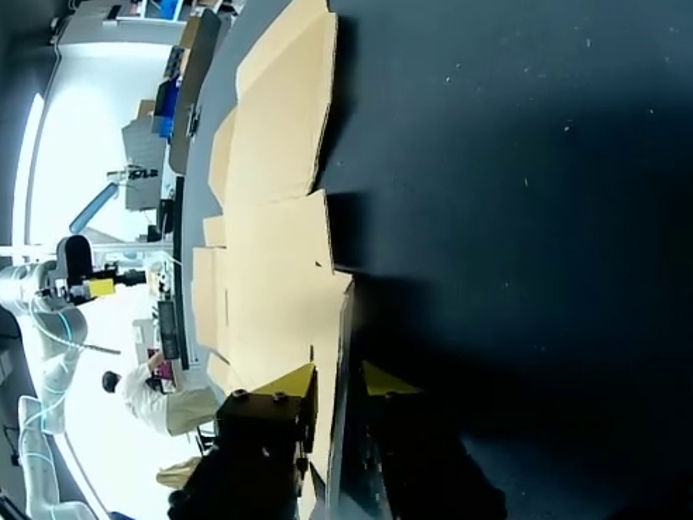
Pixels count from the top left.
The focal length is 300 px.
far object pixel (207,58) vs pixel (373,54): pixel (207,58)
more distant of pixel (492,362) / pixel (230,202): pixel (230,202)
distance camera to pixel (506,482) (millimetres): 68
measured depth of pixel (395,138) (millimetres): 113
